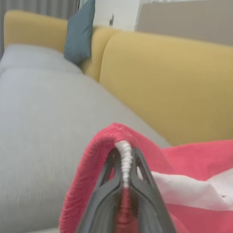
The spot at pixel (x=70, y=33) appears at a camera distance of 1.78 m.
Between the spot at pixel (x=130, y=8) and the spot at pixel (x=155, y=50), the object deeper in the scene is the spot at pixel (x=130, y=8).
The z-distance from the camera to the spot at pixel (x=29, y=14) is 2.41 m.
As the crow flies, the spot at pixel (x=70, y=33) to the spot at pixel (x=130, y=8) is 0.54 m.
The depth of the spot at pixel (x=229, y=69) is 0.58 m.
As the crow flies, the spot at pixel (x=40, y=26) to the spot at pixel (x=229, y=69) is 2.33 m.
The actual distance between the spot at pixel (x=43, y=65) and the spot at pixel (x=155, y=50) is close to 0.85 m.
